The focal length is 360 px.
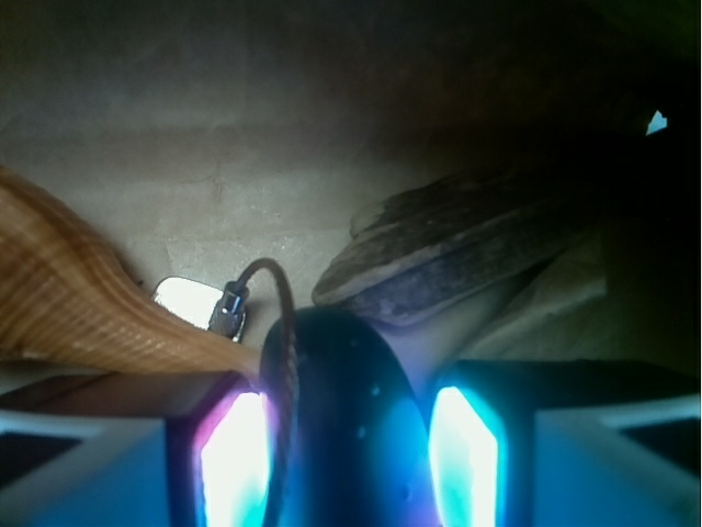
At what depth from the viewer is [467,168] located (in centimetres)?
7.1

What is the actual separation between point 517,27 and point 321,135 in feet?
0.14

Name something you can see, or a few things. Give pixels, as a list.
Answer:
- thin dark cable (289, 320)
- dark feather (462, 258)
- plastic pickle (340, 417)
- ridged orange-brown seashell (78, 295)

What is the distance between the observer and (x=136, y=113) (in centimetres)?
6.3

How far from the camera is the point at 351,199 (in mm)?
69

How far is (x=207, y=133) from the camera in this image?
6.5 cm

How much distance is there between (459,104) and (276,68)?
0.115 feet

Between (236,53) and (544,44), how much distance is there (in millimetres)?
57

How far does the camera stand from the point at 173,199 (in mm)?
65

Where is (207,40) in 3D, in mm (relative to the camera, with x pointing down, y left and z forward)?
(-40, 22, 61)

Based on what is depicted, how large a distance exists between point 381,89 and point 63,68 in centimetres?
5.8

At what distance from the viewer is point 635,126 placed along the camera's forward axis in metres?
0.07

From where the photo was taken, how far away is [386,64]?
6.5 centimetres

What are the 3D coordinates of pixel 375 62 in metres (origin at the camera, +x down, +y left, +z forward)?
(-0.038, -0.008, 0.065)

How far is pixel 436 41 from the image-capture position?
2.52 inches
